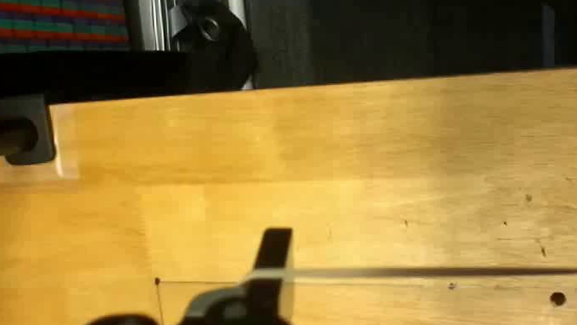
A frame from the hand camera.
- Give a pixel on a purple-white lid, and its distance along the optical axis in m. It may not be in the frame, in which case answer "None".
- None
